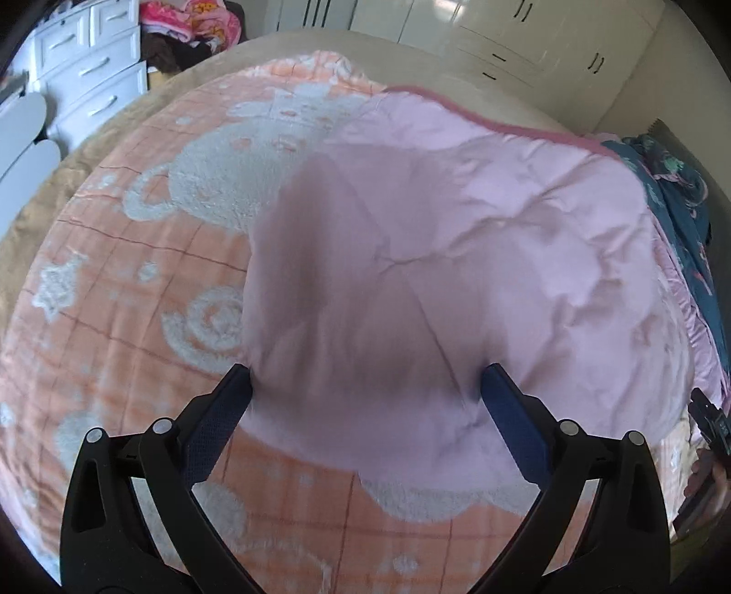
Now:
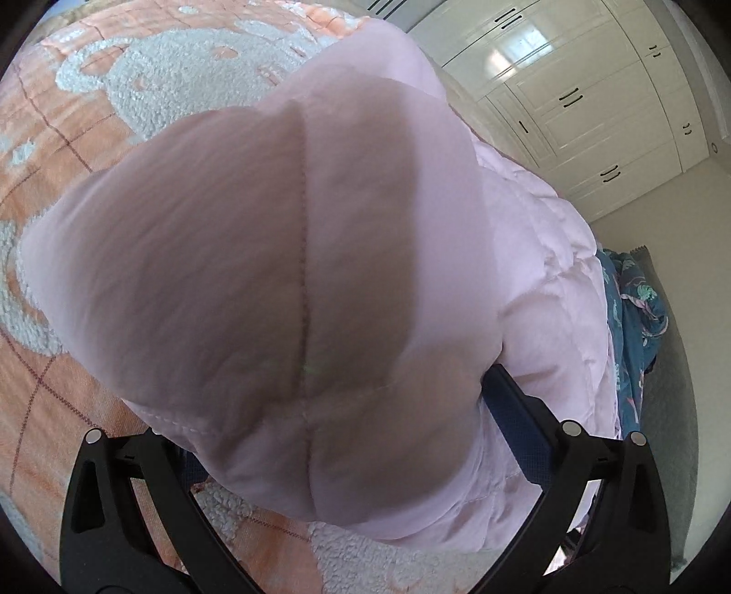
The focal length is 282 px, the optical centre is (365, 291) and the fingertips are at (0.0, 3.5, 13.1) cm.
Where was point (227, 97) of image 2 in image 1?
[268, 176]
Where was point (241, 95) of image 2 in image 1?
[276, 171]
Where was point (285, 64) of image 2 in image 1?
[287, 130]
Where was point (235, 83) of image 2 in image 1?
[266, 164]
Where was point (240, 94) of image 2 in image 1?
[275, 170]
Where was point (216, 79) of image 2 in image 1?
[251, 167]
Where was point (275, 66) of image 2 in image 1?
[282, 136]
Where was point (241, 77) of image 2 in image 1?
[267, 158]
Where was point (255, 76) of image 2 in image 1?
[275, 152]
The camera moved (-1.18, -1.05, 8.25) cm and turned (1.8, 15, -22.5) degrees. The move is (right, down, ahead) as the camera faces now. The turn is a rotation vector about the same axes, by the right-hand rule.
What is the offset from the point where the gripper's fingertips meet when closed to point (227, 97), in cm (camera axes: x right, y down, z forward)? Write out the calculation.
In image 1: (268, 176)
Lens distortion: too large to triangulate
Estimated depth ≈ 13.9 cm
Right of the camera ≈ -9.3 cm
Down from the camera ≈ -13.0 cm
Offset = (right, down, depth) − fingertips = (-9.3, -13.0, 13.9) − (0.0, 3.5, 13.1) = (-9.3, -16.5, 0.8) cm
Between the fingers? no
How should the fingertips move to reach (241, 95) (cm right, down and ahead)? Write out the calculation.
In image 1: (276, 171)
Lens distortion: too large to triangulate
Estimated depth ≈ 14.8 cm
Right of the camera ≈ -8.6 cm
Down from the camera ≈ -13.7 cm
Offset = (right, down, depth) − fingertips = (-8.6, -13.7, 14.8) − (0.0, 3.5, 13.1) = (-8.6, -17.2, 1.7) cm
Between the fingers? no
